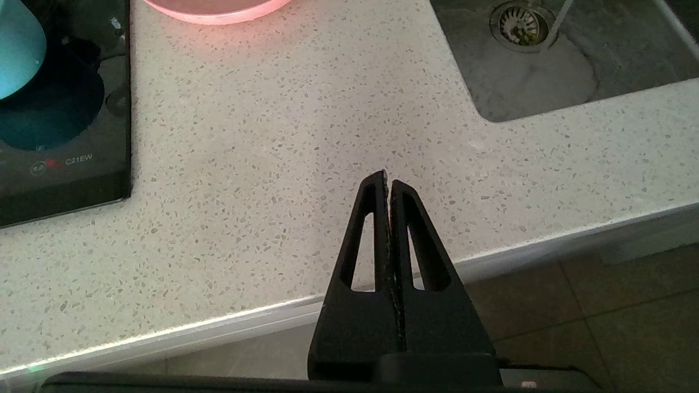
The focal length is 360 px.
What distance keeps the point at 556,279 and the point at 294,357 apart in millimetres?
858

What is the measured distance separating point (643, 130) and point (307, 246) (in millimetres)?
293

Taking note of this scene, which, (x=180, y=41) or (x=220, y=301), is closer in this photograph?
(x=220, y=301)

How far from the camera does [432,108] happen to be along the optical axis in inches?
12.01

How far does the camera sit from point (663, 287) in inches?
43.25

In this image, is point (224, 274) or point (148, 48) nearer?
point (224, 274)

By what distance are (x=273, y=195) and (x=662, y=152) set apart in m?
0.317

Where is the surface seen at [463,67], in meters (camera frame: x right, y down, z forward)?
(0.107, -0.125, 0.327)

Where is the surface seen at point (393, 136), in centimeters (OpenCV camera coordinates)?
(3.7, -5.5, 29.6)

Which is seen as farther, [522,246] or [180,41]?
[180,41]

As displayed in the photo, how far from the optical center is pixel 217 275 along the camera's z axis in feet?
0.860

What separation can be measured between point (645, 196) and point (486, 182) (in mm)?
122

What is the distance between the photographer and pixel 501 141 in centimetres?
29.2

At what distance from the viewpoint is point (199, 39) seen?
0.350 meters

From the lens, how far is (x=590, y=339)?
1.047 metres

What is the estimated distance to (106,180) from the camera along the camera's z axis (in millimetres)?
291

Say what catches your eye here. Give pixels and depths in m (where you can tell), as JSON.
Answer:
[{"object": "bowl", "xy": [19, 46]}, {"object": "black cooktop", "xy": [60, 136], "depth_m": 0.311}]

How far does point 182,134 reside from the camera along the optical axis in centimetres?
31.1
